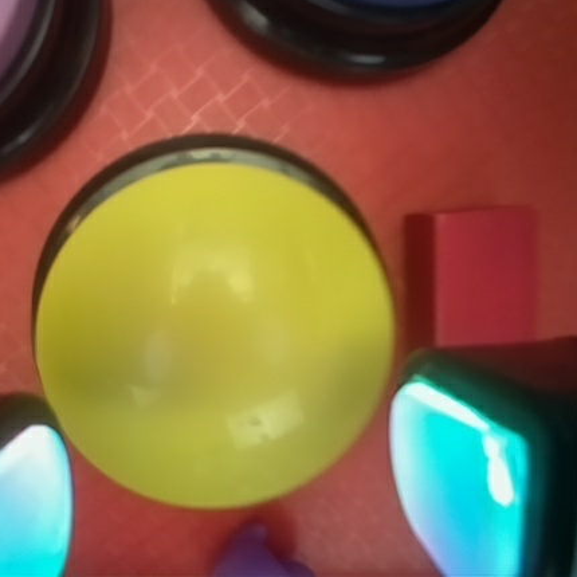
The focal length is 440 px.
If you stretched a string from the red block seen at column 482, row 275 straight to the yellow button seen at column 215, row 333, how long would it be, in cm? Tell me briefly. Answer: I get 7.0 centimetres.
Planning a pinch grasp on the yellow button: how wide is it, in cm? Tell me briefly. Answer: 7.0 centimetres or so.
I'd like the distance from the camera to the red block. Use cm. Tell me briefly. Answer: Approximately 10.8 centimetres.
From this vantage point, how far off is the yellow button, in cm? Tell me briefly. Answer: Around 8.2 centimetres.
